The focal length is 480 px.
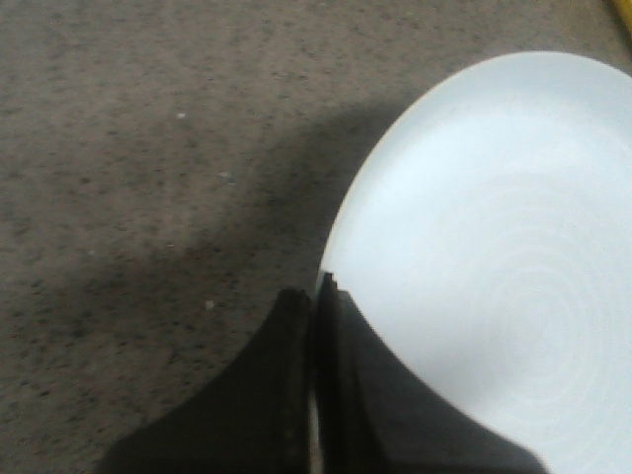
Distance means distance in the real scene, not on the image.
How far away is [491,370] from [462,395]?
0.53 inches

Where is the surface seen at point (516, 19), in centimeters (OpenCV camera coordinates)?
(13.0, -12.7, 31.6)

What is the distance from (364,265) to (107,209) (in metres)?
0.128

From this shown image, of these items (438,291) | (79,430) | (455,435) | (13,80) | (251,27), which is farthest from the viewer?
(251,27)

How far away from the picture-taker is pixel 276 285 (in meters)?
0.230

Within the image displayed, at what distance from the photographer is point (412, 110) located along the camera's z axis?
15.3 cm

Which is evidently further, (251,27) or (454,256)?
(251,27)

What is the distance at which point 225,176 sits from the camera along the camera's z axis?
23.6 cm

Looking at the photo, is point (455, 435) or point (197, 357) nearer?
point (455, 435)

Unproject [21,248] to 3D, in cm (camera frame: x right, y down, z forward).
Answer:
(-12.3, 1.4, 20.3)

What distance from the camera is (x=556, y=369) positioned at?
0.173m

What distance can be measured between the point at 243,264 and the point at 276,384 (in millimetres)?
154

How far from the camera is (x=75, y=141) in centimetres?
22.0

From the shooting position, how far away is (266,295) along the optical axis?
22.7 cm

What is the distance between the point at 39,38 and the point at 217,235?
4.86 inches

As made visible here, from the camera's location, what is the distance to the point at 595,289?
0.590ft

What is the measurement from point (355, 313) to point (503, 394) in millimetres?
89

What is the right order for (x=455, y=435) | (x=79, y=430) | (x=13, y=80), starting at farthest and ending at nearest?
1. (x=13, y=80)
2. (x=79, y=430)
3. (x=455, y=435)

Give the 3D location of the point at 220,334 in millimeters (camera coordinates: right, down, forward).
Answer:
(-43, 53, 217)

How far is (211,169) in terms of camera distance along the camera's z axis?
9.25 inches

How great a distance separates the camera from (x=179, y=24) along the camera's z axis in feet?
0.816

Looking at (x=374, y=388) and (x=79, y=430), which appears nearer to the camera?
(x=374, y=388)

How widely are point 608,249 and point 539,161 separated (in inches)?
1.76
